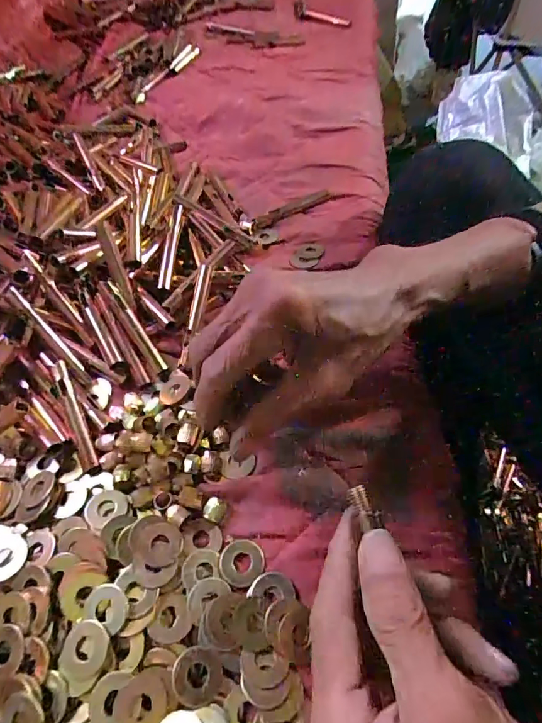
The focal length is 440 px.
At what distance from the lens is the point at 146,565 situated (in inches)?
9.66

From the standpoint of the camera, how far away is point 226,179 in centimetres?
47.1

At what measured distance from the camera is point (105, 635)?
0.226 metres

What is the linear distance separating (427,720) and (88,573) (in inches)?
7.03

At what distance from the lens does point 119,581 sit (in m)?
0.239

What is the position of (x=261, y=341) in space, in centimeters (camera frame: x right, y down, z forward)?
(-0.5, -1.0, 21.3)

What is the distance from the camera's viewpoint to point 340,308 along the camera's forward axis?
0.220m

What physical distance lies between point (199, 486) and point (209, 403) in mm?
73

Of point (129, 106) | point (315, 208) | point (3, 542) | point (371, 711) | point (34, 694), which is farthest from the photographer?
point (129, 106)

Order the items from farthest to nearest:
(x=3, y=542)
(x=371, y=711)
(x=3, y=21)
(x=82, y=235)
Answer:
(x=3, y=21)
(x=82, y=235)
(x=3, y=542)
(x=371, y=711)

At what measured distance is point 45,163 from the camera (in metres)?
0.468

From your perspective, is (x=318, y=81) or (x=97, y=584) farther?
(x=318, y=81)

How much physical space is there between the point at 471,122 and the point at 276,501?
72.2 centimetres

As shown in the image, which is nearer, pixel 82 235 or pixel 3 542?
pixel 3 542

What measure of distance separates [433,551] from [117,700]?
0.593 ft

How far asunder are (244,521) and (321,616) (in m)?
0.095

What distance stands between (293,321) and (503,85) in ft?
2.354

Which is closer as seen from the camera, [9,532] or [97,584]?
[97,584]

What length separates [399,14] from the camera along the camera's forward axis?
1391 mm

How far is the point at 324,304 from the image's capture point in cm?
21.6

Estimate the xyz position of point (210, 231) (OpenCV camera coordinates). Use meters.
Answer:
(-0.054, -0.116, 0.389)

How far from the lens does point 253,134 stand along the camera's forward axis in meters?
0.514

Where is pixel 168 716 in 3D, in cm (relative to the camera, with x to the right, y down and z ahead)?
(-4.8, 16.7, 21.1)
